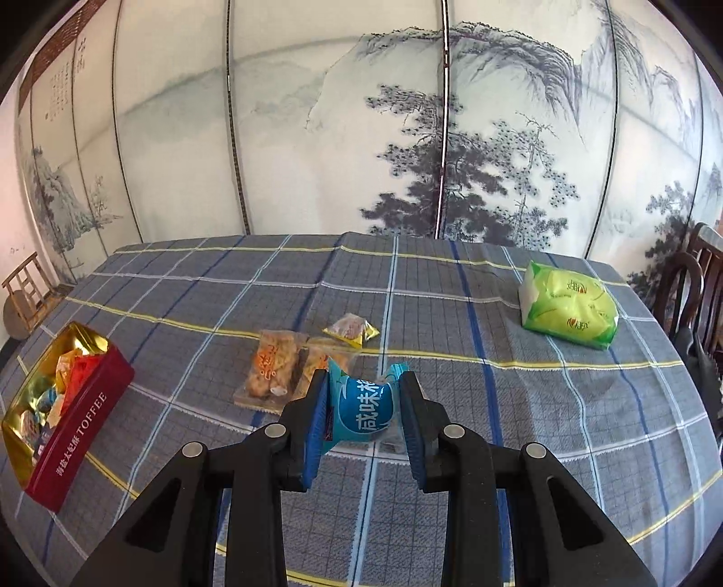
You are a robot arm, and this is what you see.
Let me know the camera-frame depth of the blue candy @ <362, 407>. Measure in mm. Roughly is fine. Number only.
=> 112
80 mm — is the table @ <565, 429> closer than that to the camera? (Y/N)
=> N
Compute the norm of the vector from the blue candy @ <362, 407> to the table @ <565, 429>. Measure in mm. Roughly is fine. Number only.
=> 220
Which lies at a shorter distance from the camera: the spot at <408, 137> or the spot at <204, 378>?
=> spot at <204, 378>
